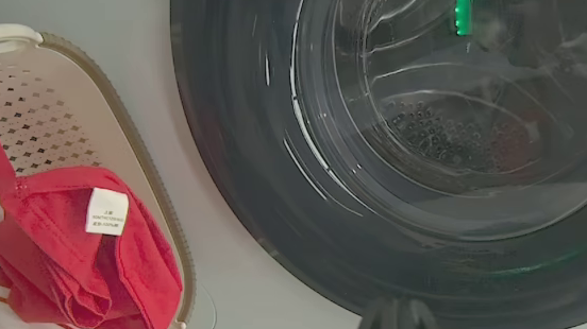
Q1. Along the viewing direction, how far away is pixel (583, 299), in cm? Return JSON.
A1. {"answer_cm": 41.5}

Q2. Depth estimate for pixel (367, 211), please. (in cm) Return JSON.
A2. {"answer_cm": 49.7}

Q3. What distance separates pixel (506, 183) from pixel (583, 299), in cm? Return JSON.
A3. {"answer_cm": 12.9}

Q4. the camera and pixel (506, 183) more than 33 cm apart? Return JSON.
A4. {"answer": true}

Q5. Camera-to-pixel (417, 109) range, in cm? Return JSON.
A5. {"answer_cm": 50.8}

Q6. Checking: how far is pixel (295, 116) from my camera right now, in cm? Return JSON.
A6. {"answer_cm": 49.8}

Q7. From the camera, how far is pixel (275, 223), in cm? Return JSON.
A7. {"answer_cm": 50.0}

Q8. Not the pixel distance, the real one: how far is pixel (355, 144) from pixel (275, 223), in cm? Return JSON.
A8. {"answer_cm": 10.9}

